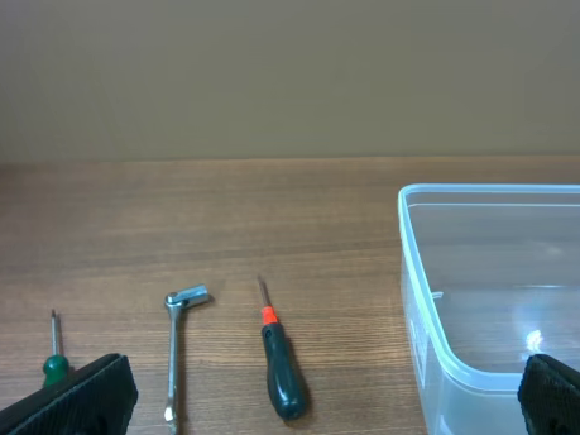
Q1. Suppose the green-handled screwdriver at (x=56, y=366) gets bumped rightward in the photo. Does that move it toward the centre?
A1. yes

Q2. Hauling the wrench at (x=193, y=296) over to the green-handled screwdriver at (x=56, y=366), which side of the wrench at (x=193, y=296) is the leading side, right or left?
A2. left

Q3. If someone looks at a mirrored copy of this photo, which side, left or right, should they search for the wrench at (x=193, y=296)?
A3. right

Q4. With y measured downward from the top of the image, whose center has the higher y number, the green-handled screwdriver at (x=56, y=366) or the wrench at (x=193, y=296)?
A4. the green-handled screwdriver

